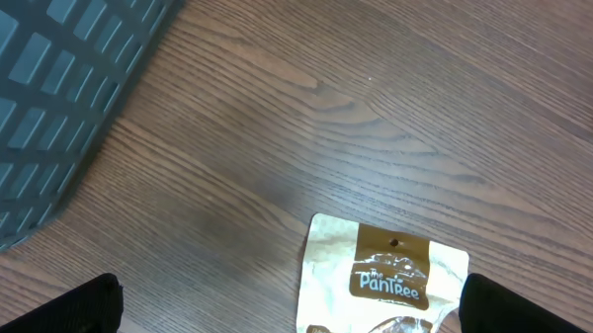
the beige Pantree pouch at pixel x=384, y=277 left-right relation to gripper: right
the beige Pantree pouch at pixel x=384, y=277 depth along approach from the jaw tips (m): 0.14
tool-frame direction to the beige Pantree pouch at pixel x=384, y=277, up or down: down
